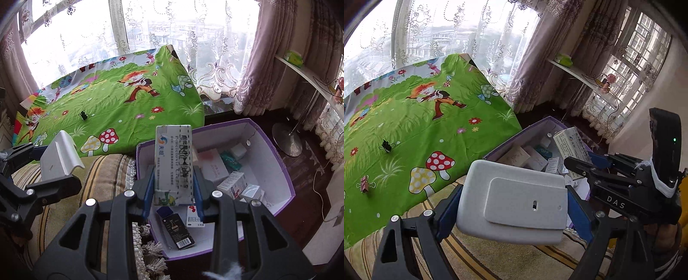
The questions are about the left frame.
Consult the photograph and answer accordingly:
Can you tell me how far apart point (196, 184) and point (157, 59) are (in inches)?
23.47

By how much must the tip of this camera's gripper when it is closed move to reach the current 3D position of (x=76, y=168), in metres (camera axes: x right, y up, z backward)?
(-0.170, -0.024, -0.049)

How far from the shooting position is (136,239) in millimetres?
124

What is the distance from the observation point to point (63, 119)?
377 mm

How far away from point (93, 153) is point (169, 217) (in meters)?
0.231

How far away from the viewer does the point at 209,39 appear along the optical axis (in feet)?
2.213

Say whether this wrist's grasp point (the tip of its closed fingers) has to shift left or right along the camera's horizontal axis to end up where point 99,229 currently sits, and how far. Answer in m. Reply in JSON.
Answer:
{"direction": "left", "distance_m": 0.044}

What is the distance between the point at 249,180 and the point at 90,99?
62.4cm

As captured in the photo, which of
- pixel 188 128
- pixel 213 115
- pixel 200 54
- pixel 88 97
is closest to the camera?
pixel 188 128

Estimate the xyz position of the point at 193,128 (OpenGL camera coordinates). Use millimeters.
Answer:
(47, 13, -312)

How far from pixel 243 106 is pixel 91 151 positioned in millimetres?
1119

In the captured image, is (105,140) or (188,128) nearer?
(188,128)

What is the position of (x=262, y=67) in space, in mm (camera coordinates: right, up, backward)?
(616, 461, -687)

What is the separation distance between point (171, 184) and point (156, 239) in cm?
14.6

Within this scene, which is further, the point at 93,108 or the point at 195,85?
the point at 195,85

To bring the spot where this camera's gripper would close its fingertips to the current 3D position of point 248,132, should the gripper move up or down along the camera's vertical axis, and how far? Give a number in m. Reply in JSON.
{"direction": "up", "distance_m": 0.040}

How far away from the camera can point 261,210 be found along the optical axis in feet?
0.181

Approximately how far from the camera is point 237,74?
0.946 metres

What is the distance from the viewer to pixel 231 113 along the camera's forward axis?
3.736 ft

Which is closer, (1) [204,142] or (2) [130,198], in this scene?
(2) [130,198]

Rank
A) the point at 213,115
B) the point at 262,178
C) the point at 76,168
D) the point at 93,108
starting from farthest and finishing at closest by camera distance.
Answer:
the point at 213,115 → the point at 93,108 → the point at 262,178 → the point at 76,168

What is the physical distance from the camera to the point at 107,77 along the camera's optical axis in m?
0.554

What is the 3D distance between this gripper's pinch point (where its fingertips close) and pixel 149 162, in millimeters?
207

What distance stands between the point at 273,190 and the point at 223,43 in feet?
2.859

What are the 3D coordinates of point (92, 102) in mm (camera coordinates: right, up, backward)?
(-310, 121, -424)

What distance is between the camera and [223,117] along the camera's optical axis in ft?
3.770

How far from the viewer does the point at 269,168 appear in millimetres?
267
